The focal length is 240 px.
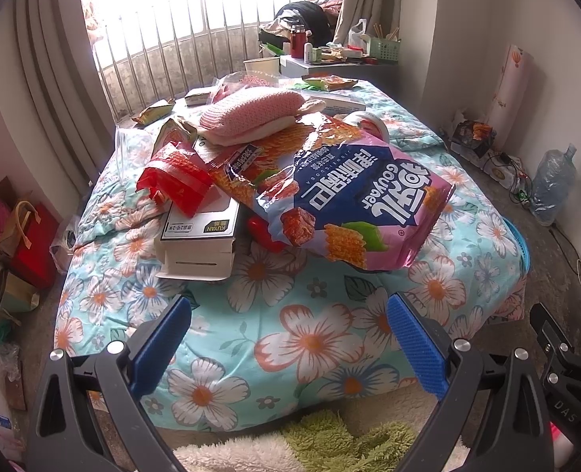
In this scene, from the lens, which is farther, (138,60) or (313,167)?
(138,60)

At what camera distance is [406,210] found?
17.0 centimetres

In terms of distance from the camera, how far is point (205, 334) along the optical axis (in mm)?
179

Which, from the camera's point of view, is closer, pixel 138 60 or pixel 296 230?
pixel 296 230

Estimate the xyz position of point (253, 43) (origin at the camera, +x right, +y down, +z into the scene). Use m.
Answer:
(-0.351, -1.780, 1.723)

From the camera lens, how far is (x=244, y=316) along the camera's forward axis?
190mm

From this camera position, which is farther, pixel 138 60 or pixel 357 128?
pixel 138 60

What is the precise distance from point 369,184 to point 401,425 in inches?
8.75

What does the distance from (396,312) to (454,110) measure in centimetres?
175.4

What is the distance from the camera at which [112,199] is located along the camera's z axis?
0.917 feet

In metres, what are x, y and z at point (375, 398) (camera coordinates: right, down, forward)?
(0.077, 0.149, 0.176)

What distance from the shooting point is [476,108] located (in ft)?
3.835

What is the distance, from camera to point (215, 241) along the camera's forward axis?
202 millimetres

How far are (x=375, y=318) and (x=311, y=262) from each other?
76 mm

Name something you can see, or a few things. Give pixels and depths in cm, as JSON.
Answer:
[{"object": "red wrapper", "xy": [176, 179], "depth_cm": 21.7}, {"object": "pink cloth", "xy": [253, 109], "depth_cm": 20.8}, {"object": "bed", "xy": [313, 345], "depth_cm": 16.9}, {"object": "white box", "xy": [200, 238], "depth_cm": 20.4}, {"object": "snack bag", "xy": [352, 199], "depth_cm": 17.5}]

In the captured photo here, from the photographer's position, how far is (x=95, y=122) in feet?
2.825

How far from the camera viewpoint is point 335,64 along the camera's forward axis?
928 mm

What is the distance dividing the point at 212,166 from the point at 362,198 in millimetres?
158
